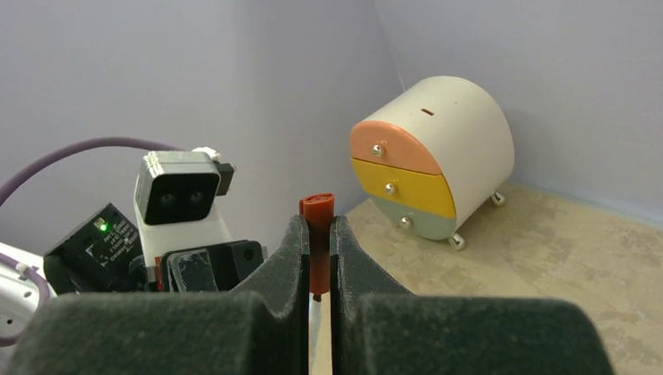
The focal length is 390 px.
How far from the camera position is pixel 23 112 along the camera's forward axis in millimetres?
617

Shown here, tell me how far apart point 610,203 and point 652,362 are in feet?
0.888

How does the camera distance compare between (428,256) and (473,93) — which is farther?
(428,256)

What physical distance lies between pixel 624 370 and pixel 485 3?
21.00 inches

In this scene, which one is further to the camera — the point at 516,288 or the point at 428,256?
the point at 428,256

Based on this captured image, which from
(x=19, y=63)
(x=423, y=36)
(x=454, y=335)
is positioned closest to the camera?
(x=454, y=335)

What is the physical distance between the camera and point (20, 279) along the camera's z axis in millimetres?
342

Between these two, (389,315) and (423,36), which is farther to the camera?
(423,36)

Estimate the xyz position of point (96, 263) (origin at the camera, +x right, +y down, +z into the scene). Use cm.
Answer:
(-16.6, 5.3, 26.7)

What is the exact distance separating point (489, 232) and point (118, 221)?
0.581 meters

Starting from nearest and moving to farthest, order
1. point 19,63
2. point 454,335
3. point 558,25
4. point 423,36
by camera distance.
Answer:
point 454,335
point 558,25
point 19,63
point 423,36

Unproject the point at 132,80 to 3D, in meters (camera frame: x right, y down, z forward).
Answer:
(-0.357, -0.192, 0.676)

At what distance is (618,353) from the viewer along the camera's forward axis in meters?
0.434

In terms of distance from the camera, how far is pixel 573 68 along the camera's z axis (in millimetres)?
544

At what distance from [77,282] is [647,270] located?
24.81 inches

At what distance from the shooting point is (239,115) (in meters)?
0.779

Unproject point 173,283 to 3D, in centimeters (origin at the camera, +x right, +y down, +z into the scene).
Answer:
(-8.9, 5.4, 21.5)

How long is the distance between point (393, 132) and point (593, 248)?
33.4 cm

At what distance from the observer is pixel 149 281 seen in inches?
8.73

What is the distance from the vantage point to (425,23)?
74.7 cm

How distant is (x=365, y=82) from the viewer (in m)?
0.890

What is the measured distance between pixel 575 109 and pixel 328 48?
0.485 m

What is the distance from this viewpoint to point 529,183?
28.67 inches
